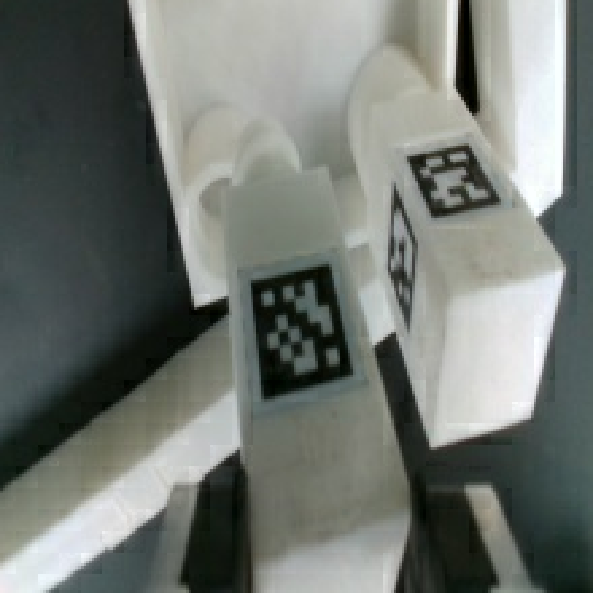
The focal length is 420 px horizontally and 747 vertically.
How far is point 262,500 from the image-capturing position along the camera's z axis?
0.236 ft

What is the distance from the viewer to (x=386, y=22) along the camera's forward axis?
16.4 centimetres

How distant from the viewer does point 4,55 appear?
15.0 cm

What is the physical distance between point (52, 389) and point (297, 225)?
159 millimetres

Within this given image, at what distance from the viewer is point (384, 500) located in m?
0.073

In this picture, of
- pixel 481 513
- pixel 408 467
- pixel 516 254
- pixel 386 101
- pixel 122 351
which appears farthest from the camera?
pixel 408 467

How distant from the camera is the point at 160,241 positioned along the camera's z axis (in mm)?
186

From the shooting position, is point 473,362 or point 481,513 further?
point 473,362

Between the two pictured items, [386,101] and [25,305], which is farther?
[25,305]

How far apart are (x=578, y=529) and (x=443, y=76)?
0.295m

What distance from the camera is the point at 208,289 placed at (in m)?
0.163

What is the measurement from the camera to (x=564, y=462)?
11.74 inches

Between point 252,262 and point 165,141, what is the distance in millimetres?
62

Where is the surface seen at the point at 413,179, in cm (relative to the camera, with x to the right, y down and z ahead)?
(3.5, -1.9, 12.5)

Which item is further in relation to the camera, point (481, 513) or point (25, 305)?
point (25, 305)

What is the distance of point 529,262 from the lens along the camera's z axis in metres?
0.104

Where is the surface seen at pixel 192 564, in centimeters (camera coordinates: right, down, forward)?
(-1.6, 2.3, 6.6)

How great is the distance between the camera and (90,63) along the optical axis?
15.6 centimetres

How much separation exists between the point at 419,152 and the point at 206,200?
85 mm

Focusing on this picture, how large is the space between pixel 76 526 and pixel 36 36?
0.119m

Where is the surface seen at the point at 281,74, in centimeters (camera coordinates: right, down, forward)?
(-0.6, -4.9, 16.7)

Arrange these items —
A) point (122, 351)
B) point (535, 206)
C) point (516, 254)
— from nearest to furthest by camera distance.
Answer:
point (516, 254)
point (535, 206)
point (122, 351)

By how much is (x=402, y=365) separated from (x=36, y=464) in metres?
0.193
